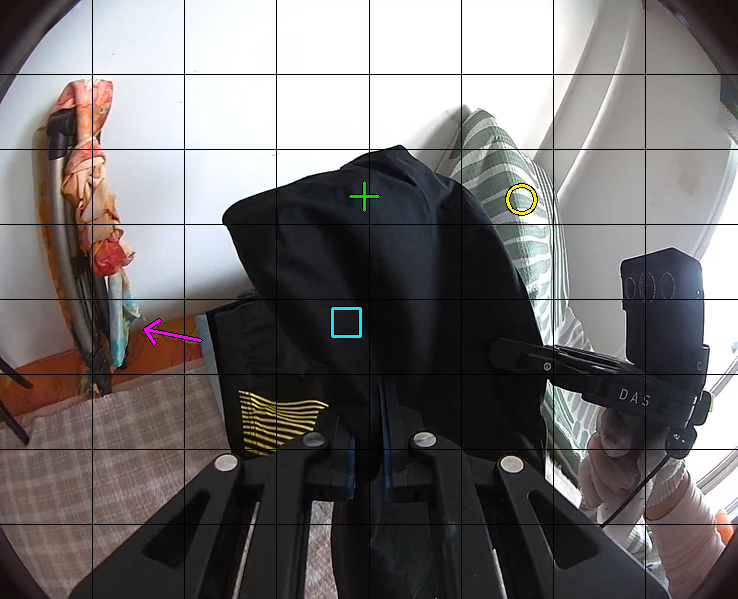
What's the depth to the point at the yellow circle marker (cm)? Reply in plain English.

In camera coordinates, the point at the yellow circle marker has a depth of 42.0 centimeters.

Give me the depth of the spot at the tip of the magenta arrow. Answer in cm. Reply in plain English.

The scene depth at the spot at the tip of the magenta arrow is 31.2 centimeters.

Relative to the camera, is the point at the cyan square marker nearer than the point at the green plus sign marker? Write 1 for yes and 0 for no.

1

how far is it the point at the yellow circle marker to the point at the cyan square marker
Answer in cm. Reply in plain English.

A straight line from the point at the yellow circle marker to the point at the cyan square marker would be 46.6 centimeters long.

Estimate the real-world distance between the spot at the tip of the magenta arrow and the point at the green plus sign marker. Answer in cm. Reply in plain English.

The vector from the spot at the tip of the magenta arrow to the point at the green plus sign marker has a length of 37.0 centimeters.

